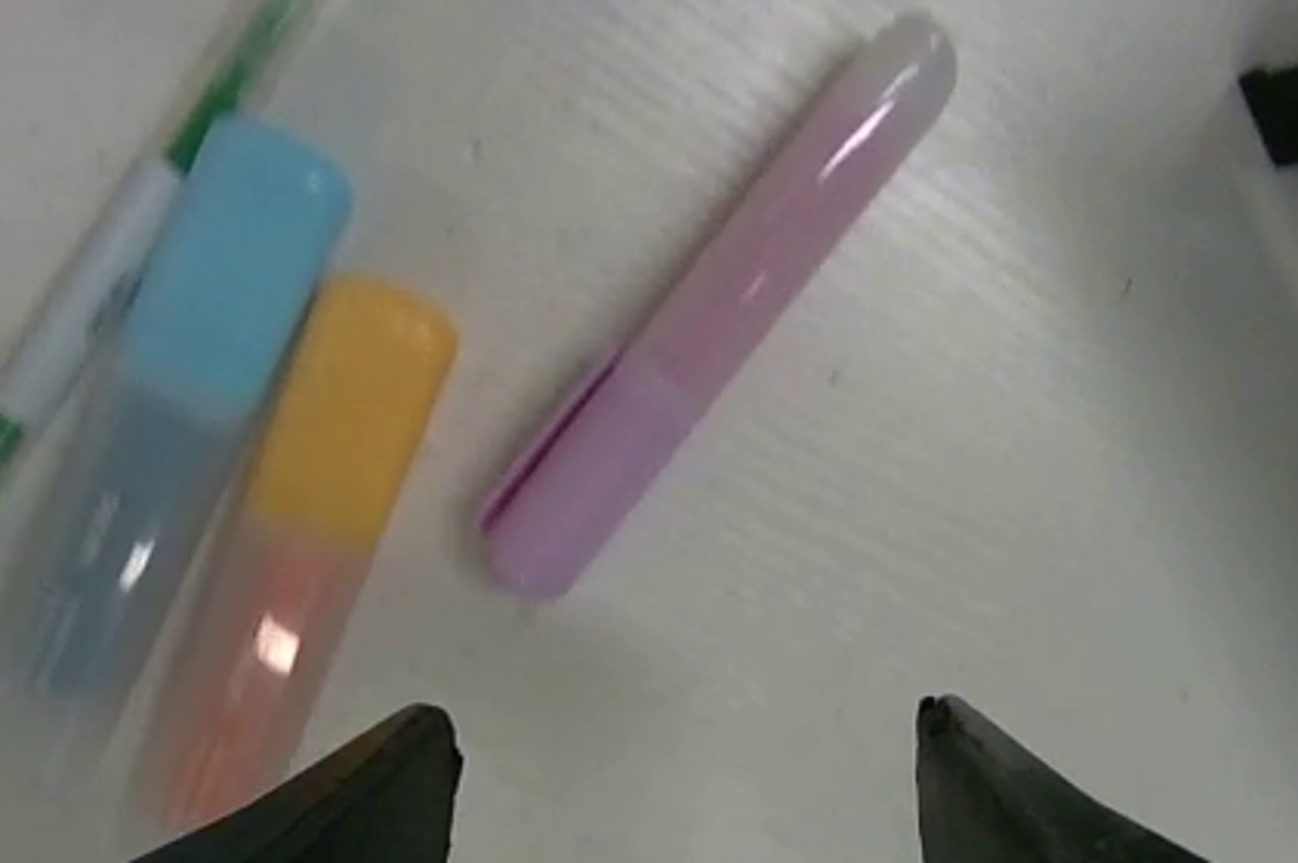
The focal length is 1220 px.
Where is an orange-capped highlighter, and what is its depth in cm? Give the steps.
Position in the image: (368, 374)
Edges: (226, 532), (358, 585)
Apparent size = sqrt((358 - 226)**2 + (585 - 532)**2) = 142 px
True size ~ 2.4 cm
Distance = focal length * true size / apparent size = 1220 * 2.4 / 142 = 20.6 cm
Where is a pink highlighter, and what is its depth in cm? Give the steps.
Position in the image: (581, 476)
Edges: (500, 577), (934, 24)
Apparent size = sqrt((934 - 500)**2 + (577 - 24)**2) = 703 px
True size ~ 12.3 cm
Distance = focal length * true size / apparent size = 1220 * 12.3 / 703 = 21.3 cm
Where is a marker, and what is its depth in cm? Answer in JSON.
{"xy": [94, 285], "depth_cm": 19.2}
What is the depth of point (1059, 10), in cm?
21.7
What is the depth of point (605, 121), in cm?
20.7
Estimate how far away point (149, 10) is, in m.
0.190
